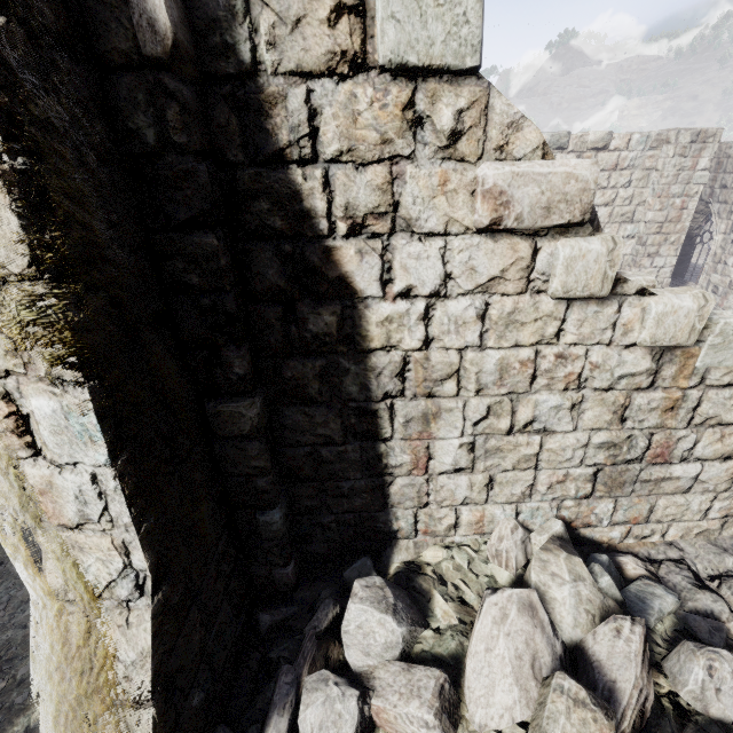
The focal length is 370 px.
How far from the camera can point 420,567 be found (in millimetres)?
3467

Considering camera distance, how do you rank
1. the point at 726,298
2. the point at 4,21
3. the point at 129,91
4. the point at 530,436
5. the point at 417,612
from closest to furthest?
the point at 4,21 < the point at 129,91 < the point at 417,612 < the point at 530,436 < the point at 726,298

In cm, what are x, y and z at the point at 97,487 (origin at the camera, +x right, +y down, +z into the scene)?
(-127, 57, 173)

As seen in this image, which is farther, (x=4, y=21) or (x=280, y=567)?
(x=280, y=567)

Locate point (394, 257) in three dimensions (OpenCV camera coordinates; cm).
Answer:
(19, -72, 242)

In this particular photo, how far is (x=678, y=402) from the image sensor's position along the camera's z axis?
3.09 metres

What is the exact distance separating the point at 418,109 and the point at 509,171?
24.9 inches

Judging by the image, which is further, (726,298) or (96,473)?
(726,298)

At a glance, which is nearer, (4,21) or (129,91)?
(4,21)

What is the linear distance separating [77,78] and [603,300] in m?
3.18

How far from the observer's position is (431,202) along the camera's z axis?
228cm

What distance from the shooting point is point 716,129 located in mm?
9727

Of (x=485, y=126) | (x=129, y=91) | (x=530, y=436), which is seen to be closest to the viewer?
(x=129, y=91)

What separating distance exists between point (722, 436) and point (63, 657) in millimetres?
4948

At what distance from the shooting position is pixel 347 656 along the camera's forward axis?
268 centimetres

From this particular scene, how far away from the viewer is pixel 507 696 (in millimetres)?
2273

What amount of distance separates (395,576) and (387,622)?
71 cm

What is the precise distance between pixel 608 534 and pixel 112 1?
5438mm

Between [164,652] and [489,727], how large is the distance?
1949mm

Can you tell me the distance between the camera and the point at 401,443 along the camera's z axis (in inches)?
123

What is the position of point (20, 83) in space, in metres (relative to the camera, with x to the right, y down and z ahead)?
(-1.14, -0.94, 1.21)

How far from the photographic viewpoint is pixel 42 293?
1322 millimetres

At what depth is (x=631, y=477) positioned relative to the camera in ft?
11.4
